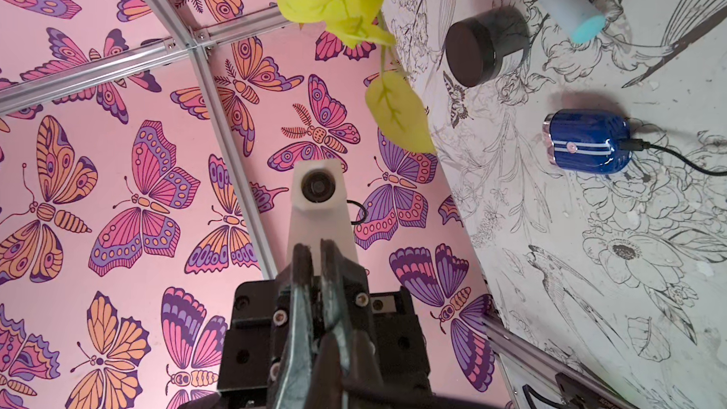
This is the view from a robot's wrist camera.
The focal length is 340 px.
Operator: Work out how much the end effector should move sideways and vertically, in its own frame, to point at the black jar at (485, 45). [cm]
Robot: 14.3 cm to the right / 3.4 cm up
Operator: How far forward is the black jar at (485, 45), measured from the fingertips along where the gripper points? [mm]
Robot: Roughly 298 mm
